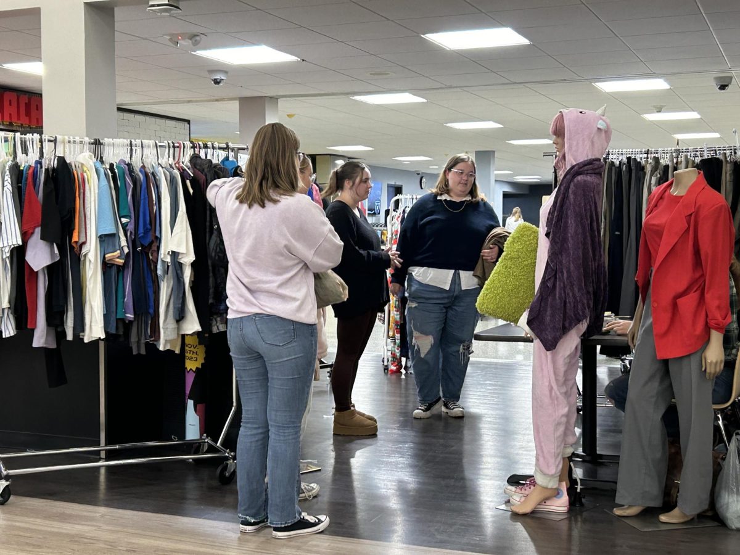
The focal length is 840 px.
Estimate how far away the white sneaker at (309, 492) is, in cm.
368.0
